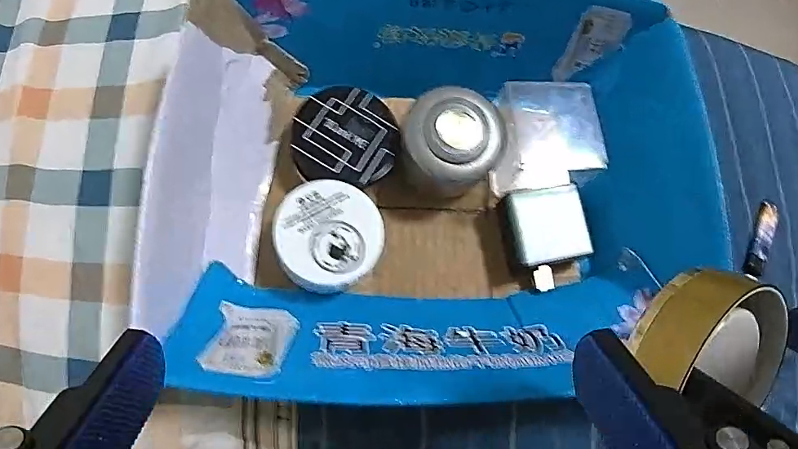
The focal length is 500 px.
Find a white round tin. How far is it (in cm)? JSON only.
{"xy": [328, 233], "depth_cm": 31.2}
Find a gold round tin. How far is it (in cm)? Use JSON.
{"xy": [714, 330], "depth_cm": 11.5}
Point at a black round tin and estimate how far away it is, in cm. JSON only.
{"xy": [344, 142], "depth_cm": 34.3}
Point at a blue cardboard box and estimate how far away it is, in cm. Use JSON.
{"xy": [428, 354], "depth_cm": 26.9}
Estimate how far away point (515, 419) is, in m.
0.327
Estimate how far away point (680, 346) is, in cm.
12.1
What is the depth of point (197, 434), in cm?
30.6
